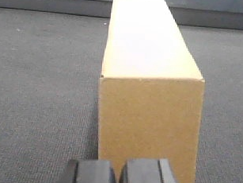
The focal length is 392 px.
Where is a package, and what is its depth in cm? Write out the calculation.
Position in the image: (150, 83)
Opposite edges: (98, 92), (202, 103)
Size in the image = sqrt((202 - 98)^2 + (103 - 92)^2) = 105 px
Real size: about 5.7 cm
Distance = focal length * real size / size in the image = 392 * 5.7 / 105 = 21.3 cm
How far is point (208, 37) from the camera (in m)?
0.862
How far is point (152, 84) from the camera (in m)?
0.210
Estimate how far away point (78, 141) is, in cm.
42.0
